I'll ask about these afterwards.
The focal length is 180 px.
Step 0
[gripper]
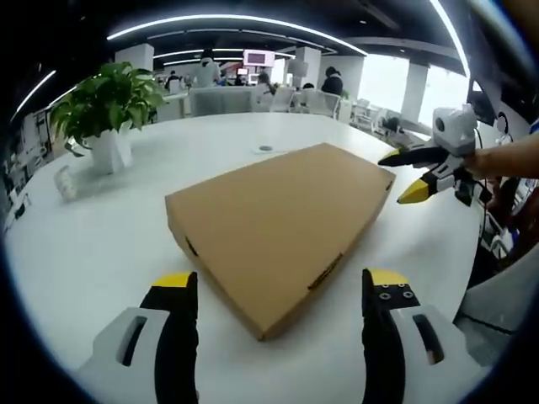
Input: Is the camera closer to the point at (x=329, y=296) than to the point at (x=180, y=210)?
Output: Nope.
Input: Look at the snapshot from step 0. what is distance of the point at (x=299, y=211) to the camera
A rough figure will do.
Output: 0.16 meters.
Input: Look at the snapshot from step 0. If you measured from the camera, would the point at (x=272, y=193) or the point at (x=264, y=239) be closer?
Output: The point at (x=264, y=239).
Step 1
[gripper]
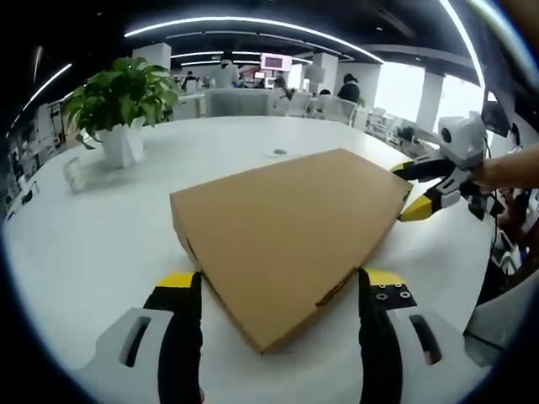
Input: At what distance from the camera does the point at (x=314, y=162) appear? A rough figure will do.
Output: 0.23 meters.
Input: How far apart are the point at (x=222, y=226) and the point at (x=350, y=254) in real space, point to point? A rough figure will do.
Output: 0.09 meters.
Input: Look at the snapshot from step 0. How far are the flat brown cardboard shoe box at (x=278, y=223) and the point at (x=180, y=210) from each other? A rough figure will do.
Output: 0.09 meters.
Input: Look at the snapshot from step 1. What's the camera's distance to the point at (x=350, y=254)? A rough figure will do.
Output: 0.11 meters.
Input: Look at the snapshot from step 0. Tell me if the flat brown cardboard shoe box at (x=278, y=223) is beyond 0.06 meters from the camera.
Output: Yep.
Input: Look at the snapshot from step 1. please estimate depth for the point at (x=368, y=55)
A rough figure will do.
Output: 3.75 meters.
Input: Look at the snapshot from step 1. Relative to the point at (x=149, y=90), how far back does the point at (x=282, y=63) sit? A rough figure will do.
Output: 2.41 meters.
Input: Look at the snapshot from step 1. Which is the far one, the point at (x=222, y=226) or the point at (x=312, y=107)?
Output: The point at (x=312, y=107).
